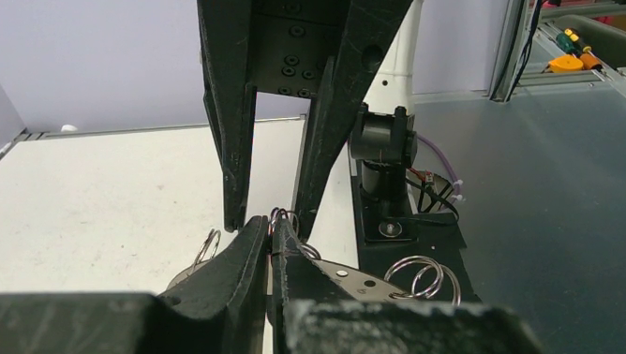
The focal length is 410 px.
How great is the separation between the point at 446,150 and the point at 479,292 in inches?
11.15

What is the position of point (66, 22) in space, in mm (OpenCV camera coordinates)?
(-483, -304, 757)

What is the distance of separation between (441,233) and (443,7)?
0.426 m

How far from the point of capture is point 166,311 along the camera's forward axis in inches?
1.53

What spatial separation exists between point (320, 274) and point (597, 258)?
539mm

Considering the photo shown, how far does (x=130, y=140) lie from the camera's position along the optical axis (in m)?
0.806

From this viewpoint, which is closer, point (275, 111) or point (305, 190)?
point (305, 190)

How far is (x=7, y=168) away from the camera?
2.503 feet

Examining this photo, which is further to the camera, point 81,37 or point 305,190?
point 81,37

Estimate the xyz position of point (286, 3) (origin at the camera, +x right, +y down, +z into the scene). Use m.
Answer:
(-0.010, -0.064, 0.149)

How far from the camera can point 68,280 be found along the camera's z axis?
1.753 ft

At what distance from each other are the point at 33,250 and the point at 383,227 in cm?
52.3

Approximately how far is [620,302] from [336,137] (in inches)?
18.40

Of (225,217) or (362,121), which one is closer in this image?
(225,217)

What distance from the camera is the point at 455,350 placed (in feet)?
0.103

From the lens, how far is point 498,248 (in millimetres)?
526

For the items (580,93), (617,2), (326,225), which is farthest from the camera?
(617,2)

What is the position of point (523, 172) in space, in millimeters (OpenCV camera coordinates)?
(318, -6, 635)

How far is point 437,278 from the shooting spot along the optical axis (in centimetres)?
48.2

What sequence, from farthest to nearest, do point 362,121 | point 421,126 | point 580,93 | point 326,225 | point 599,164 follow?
point 580,93
point 421,126
point 599,164
point 326,225
point 362,121

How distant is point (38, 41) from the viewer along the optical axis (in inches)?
30.80

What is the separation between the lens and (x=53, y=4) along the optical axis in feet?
2.419

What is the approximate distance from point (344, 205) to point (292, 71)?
0.448 m
